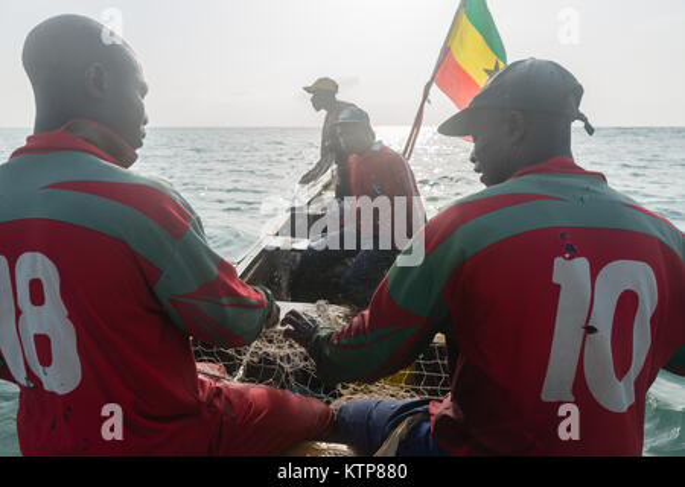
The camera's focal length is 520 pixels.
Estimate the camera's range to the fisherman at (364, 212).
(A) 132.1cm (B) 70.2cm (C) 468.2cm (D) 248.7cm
D
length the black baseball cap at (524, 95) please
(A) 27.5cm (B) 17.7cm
A
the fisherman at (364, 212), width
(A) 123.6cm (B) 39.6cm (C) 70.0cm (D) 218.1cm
B
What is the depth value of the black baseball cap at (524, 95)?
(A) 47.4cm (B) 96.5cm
B
